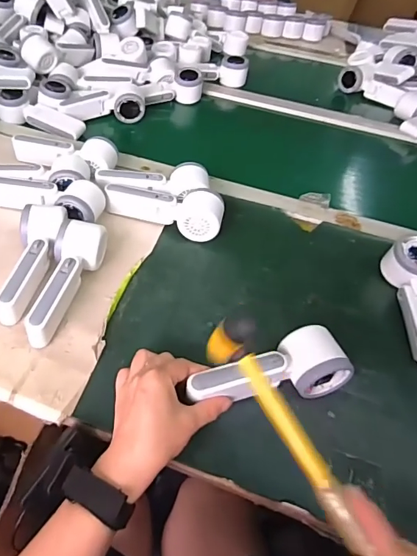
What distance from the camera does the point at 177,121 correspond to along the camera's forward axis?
927mm

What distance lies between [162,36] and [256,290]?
74.8 centimetres

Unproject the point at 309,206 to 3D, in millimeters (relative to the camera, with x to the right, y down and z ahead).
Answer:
(151, -115, 710)

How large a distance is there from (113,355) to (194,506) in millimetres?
251

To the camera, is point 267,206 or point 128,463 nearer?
point 128,463

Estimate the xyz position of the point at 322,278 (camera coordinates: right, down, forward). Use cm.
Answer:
(14.4, -0.2, 61.0)

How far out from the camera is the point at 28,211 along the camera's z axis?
1.655 ft

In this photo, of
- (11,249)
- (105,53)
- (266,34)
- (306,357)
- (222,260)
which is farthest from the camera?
(266,34)

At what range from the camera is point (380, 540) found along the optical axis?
12.27 inches

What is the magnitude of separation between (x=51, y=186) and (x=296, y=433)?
427mm

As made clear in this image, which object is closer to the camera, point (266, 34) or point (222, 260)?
point (222, 260)

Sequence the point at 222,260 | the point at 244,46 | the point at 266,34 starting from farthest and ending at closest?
1. the point at 266,34
2. the point at 244,46
3. the point at 222,260

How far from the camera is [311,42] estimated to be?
1260mm

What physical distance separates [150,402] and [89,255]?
0.664 feet

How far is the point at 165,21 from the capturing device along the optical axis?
0.99 m

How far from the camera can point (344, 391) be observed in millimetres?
496

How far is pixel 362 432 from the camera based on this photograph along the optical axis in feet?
1.55

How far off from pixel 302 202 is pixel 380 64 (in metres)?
0.54

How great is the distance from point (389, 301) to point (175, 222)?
29.1cm

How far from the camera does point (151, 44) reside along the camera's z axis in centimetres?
95.2

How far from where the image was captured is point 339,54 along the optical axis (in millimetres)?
1209

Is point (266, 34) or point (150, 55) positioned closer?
point (150, 55)

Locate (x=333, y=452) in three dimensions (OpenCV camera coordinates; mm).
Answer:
(112, 162, 451)
